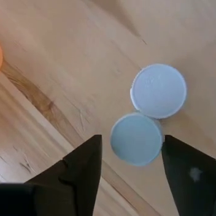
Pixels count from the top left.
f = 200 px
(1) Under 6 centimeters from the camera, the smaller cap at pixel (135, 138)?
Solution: No.
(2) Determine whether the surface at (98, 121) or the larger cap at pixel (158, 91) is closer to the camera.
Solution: The larger cap at pixel (158, 91).
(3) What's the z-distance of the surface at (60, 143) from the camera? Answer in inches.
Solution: 7.3 inches.
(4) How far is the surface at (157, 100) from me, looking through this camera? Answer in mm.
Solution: 97 millimeters.
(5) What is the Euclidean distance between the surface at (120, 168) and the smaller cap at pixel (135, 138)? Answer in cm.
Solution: 8.6 centimeters.
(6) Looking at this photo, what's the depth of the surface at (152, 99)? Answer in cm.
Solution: 9.7 centimeters.
